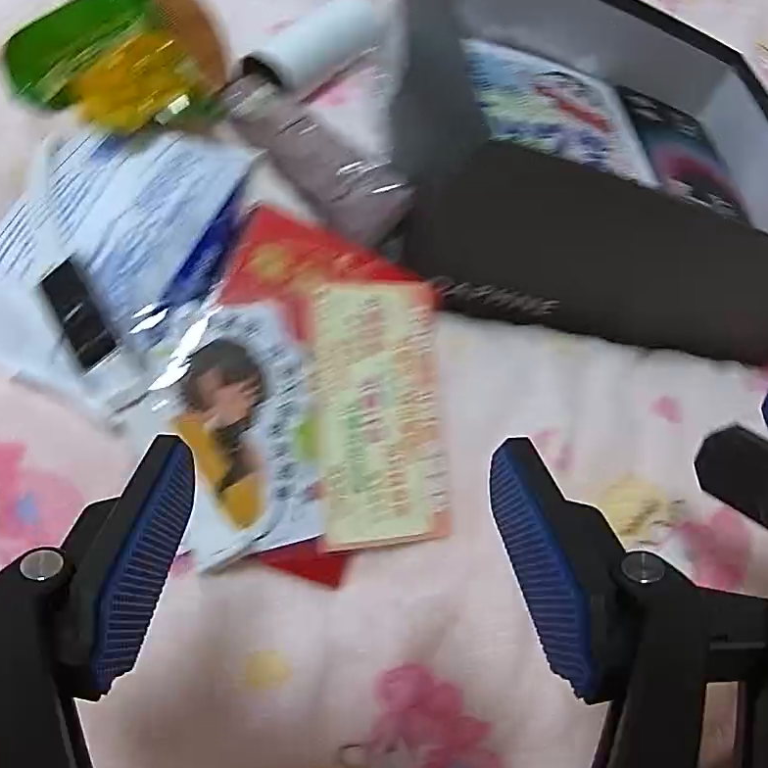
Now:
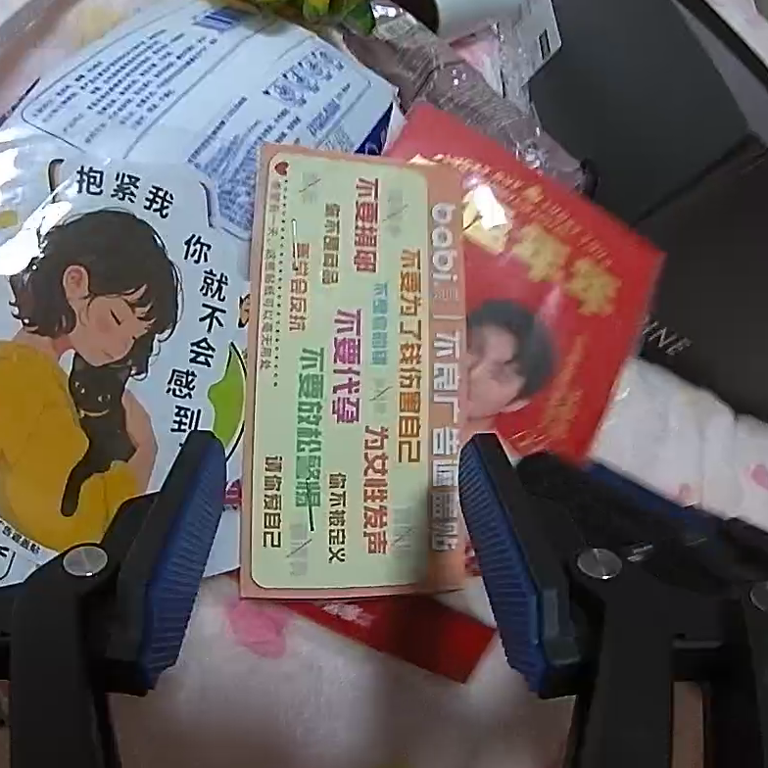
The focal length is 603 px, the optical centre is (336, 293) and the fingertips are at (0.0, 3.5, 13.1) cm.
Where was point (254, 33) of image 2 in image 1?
[128, 156]
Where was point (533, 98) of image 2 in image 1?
[391, 118]
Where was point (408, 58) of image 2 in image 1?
[261, 130]
